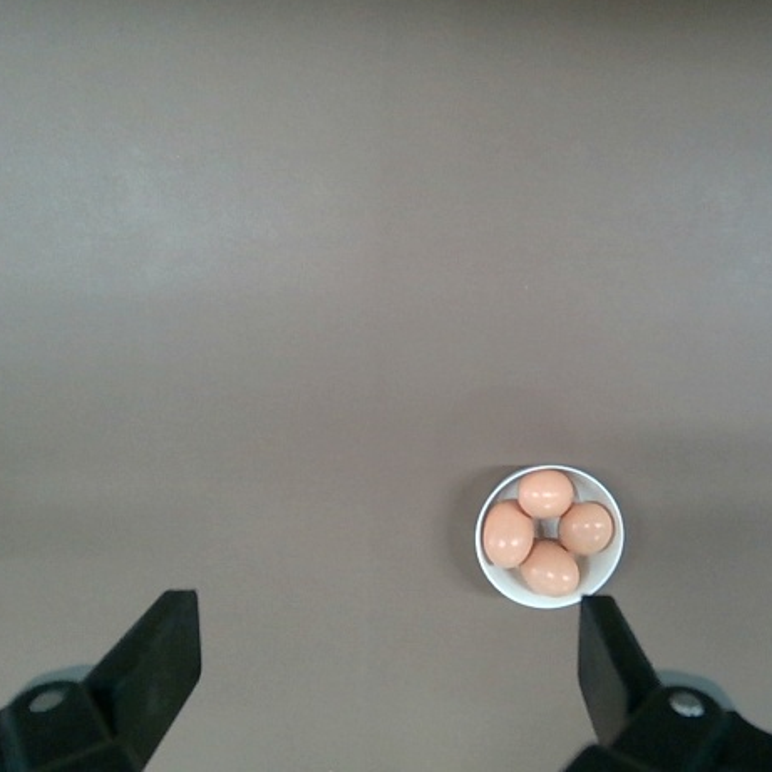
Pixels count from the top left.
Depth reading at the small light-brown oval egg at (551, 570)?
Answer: 51.4 cm
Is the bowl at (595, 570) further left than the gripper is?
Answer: No
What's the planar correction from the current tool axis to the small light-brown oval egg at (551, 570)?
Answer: 10.4 cm right and 13.7 cm down
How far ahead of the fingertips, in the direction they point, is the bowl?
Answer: 34.9 cm
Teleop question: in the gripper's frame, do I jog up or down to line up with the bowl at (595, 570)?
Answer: Down
